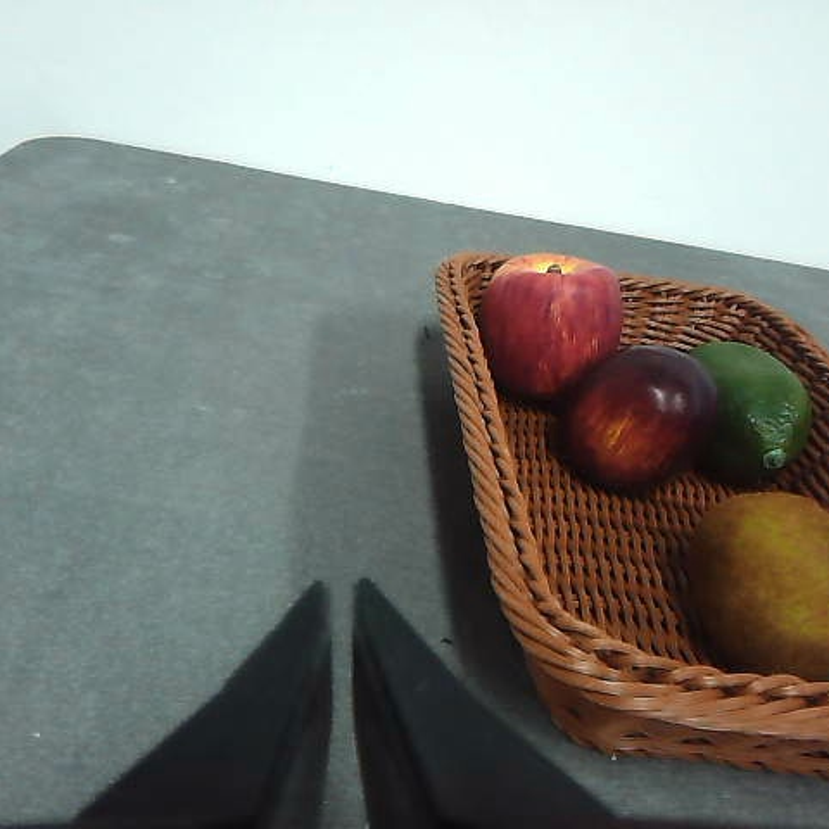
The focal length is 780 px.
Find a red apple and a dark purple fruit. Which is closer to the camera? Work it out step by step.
Red apple: pixel (550, 322), depth ≈ 36.6 cm
Dark purple fruit: pixel (636, 411), depth ≈ 32.1 cm
Depths: 32.1 < 36.6
Closer: dark purple fruit
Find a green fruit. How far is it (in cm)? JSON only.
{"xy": [757, 405], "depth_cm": 34.3}
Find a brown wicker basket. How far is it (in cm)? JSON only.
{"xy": [589, 667], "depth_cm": 19.6}
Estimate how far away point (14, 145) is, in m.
0.69
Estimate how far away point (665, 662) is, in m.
0.20
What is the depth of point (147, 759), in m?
0.08
